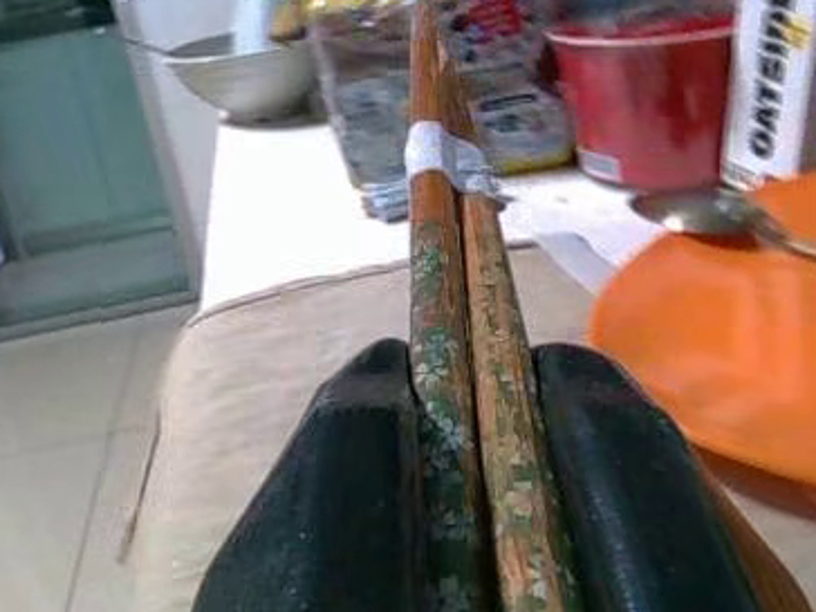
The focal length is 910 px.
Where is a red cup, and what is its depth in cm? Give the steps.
Location: (644, 84)
Edge pixels: (570, 109), (724, 99)
Apparent size = √((724 − 570)² + (109 − 99)²) = 154 px
Real size ≈ 8.3 cm
Distance from the camera = focal length × real size / apparent size = 910 × 8.3 / 154 = 49.0 cm
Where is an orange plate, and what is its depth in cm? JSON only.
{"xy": [808, 371], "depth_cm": 29.4}
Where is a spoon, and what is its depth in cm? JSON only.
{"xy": [709, 211], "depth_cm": 40.1}
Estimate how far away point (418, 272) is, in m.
0.115
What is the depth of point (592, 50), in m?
0.471
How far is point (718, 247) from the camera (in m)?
0.388
